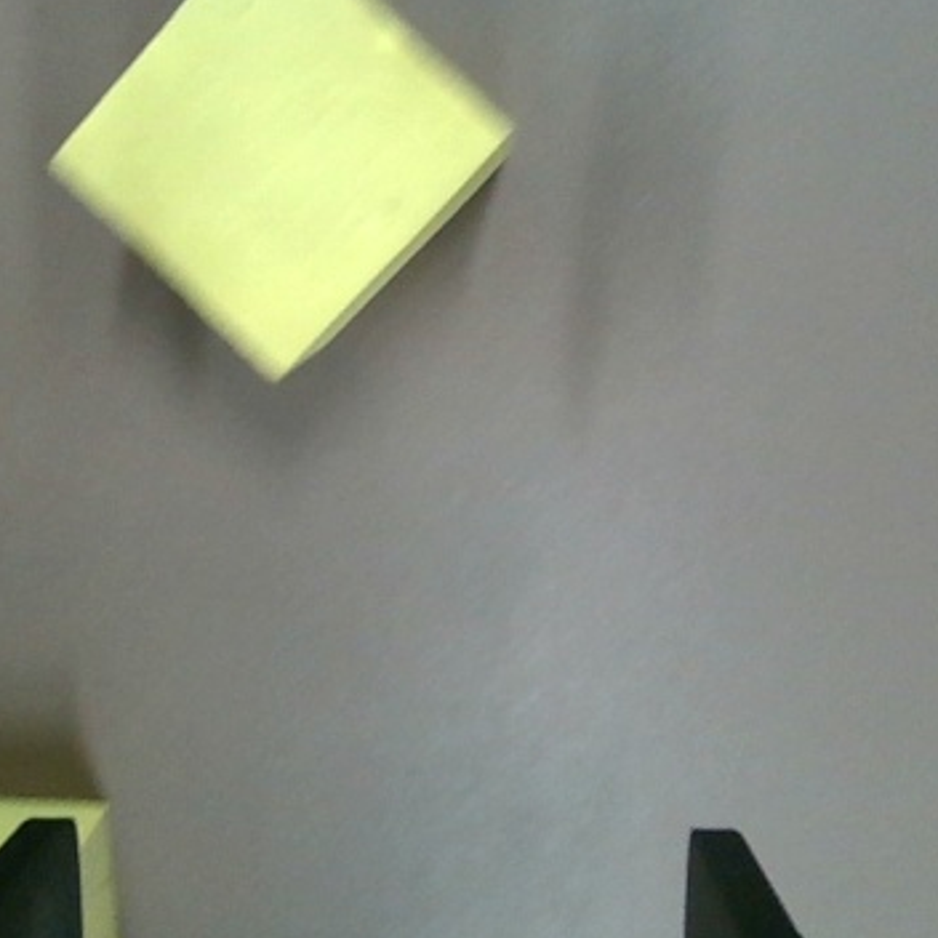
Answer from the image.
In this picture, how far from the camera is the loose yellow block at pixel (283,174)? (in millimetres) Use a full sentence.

The loose yellow block at pixel (283,174) appears at a camera distance of 192 millimetres.

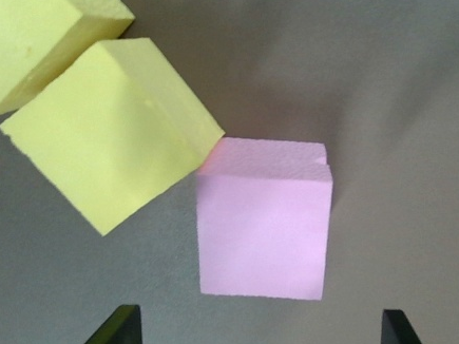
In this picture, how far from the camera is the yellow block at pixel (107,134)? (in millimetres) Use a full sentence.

The yellow block at pixel (107,134) appears at a camera distance of 170 millimetres.

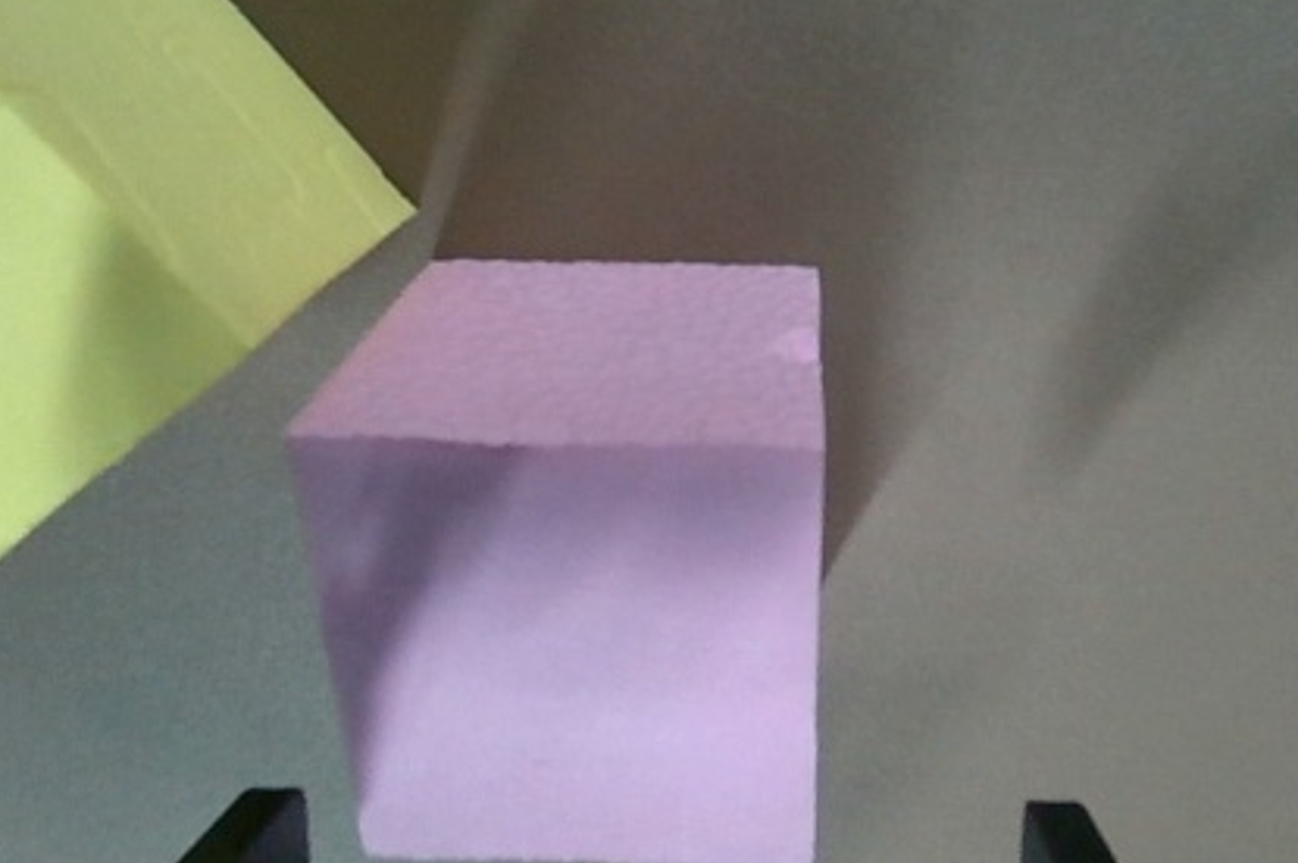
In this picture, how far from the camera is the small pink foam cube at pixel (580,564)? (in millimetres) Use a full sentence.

The small pink foam cube at pixel (580,564) appears at a camera distance of 133 millimetres.

